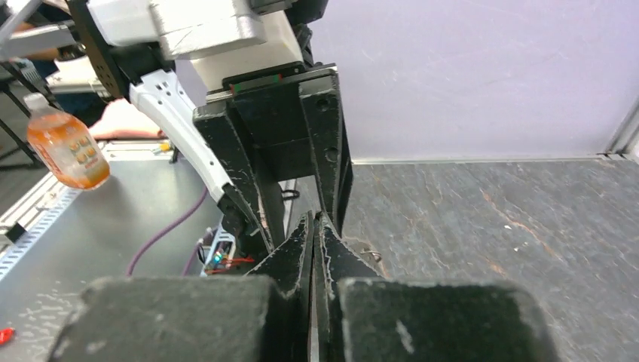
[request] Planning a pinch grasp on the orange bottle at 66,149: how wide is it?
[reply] 0.105 meters.
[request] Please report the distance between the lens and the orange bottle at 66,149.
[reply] 0.624 meters.
